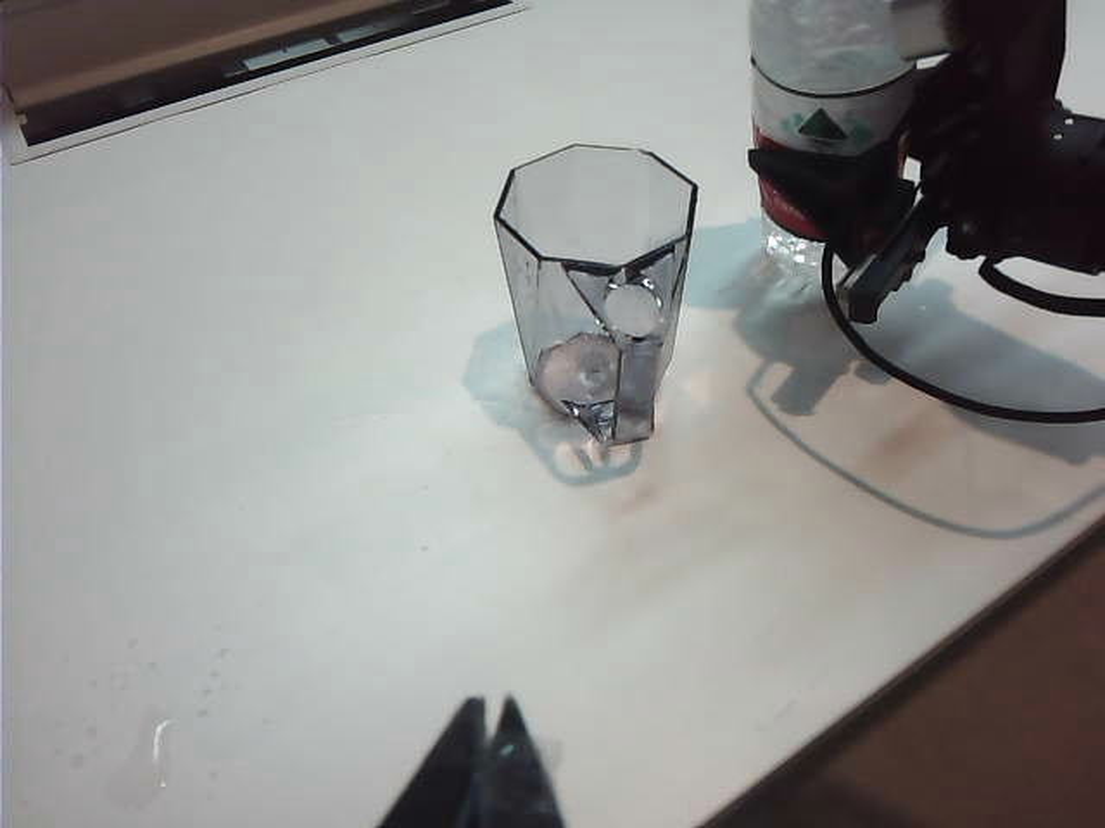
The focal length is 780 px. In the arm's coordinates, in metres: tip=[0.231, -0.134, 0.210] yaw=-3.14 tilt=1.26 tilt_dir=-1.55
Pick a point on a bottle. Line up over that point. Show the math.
Bottle: at (827, 104)
Where the gripper would land: below the image
Error right in the image ≈ 0.108 m
Error up in the image ≈ 0.275 m
Image right, in the arm's axes = (cos(yaw), sin(yaw)) = (cos(-3.14), sin(-3.14)) = (-1.000, -0.002)
Image up, in the arm's axes = (-sin(yaw), cos(yaw)) = (0.002, -1.000)
Move = error right × image right + error up × image up = 0.108 × (-1.000, -0.002) + 0.275 × (0.002, -1.000) = (-0.107, -0.275) m
New position = tip + move = (0.231, -0.134) + (-0.107, -0.275) = (0.124, -0.409) m
Distance to move = √((-0.107)² + (-0.275)²) = 0.295 m
Lined up before the move (within 0.02 m)? 0.295 ≥ 0.02, so no
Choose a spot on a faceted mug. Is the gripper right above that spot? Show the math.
Faceted mug: at (594, 294)
Where the gripper would land: below the image
Error right in the image ≈ 0.012 m
Error up in the image ≈ 0.189 m
Image right, in the arm's axes = (cos(yaw), sin(yaw)) = (cos(-3.14), sin(-3.14)) = (-1.000, -0.002)
Image up, in the arm's axes = (-sin(yaw), cos(yaw)) = (0.002, -1.000)
Move = error right × image right + error up × image up = 0.012 × (-1.000, -0.002) + 0.189 × (0.002, -1.000) = (-0.012, -0.189) m
New position = tip + move = (0.231, -0.134) + (-0.012, -0.189) = (0.219, -0.323) m
Distance to move = √((-0.012)² + (-0.189)²) = 0.189 m
Lined up (within 0.02 m)? 0.189 ≥ 0.02, so no
